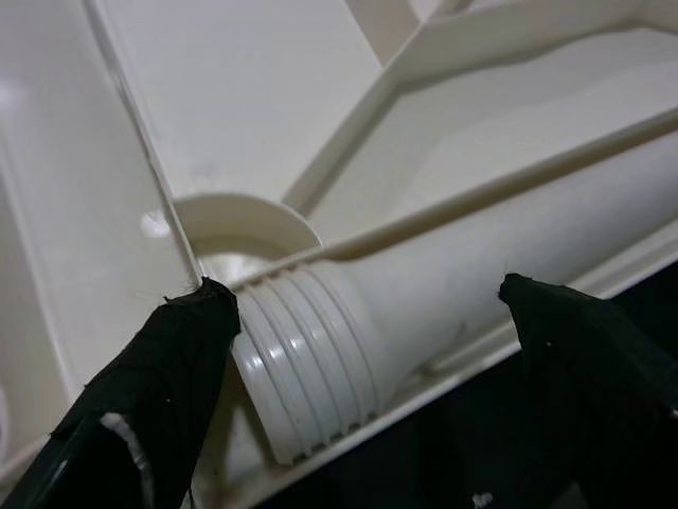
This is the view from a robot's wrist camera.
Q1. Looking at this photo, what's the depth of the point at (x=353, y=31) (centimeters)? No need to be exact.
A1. approx. 21 centimeters

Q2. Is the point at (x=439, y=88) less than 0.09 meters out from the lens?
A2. no

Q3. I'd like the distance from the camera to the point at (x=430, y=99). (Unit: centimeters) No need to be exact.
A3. approx. 21 centimeters

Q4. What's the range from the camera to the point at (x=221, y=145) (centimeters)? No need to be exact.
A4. approx. 18 centimeters

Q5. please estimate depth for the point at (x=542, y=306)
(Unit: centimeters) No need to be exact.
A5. approx. 9 centimeters

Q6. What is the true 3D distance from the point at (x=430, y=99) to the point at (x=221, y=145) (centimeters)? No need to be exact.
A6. approx. 10 centimeters

